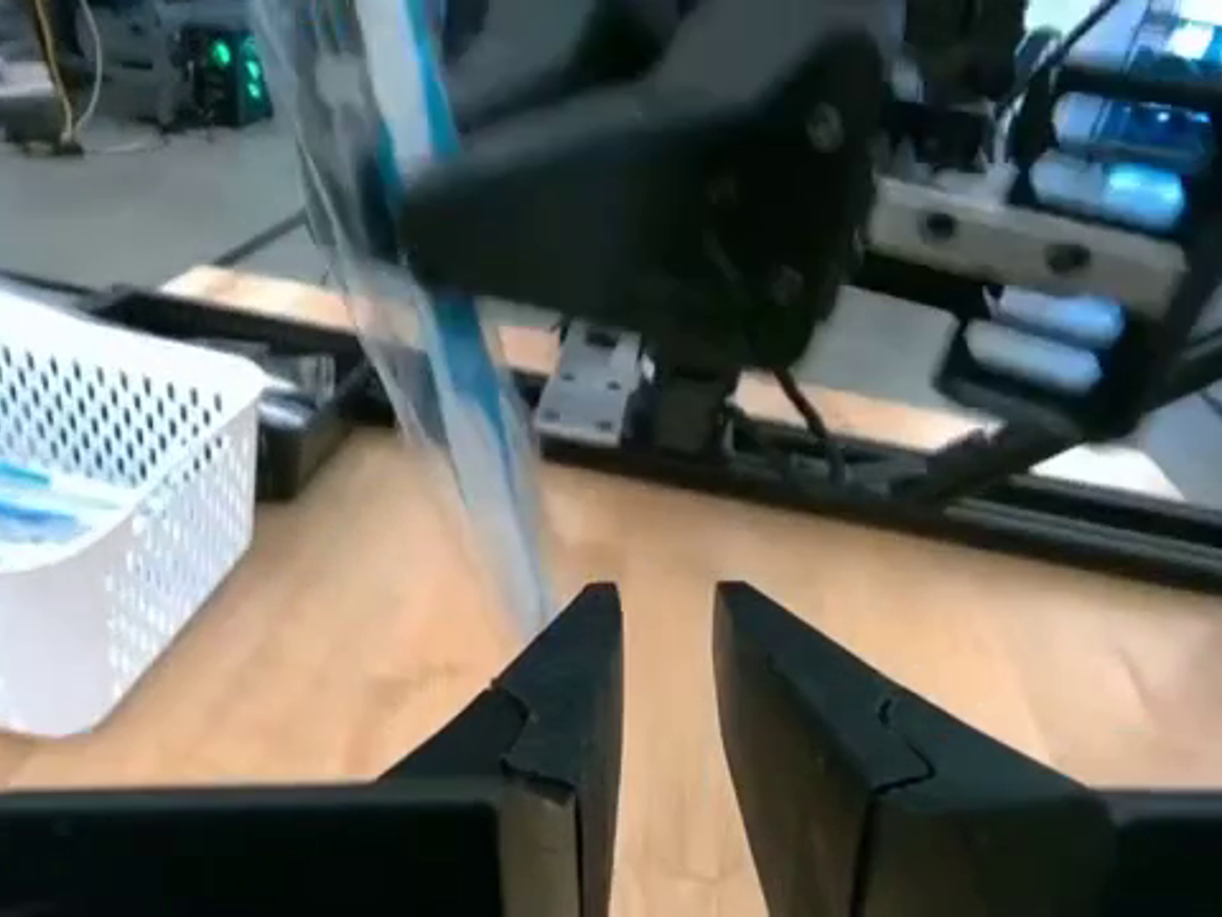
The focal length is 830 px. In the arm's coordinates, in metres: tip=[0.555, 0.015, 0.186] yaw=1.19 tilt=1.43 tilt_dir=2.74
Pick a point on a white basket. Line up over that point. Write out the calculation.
White basket: pixel (6, 648)
Where the gripper would land: below the picture
Offset right in the picture ≈ -0.170 m
Offset up in the picture ≈ 0.103 m
Picture right, in the arm's axes = (cos(yaw), sin(yaw)) = (cos(1.19), sin(1.19)) = (0.372, 0.928)
Picture up, in the arm's axes = (-sin(yaw), cos(yaw)) = (-0.928, 0.372)
Move = offset right × picture right + offset up × picture up = -0.170 × (0.372, 0.928) + 0.103 × (-0.928, 0.372) = (-0.159, -0.119) m
New position = tip + move = (0.555, 0.015) + (-0.159, -0.119) = (0.396, -0.104) m
Length of the move = √((-0.159)² + (-0.119)²) = 0.199 m
Already lined up (within 0.02 m)? 0.199 ≥ 0.02, so no
